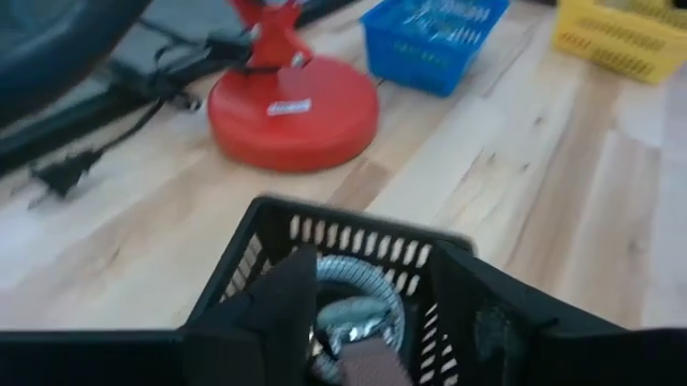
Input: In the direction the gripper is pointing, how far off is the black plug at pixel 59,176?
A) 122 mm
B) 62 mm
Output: A) 122 mm
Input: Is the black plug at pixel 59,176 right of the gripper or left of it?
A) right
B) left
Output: B) left
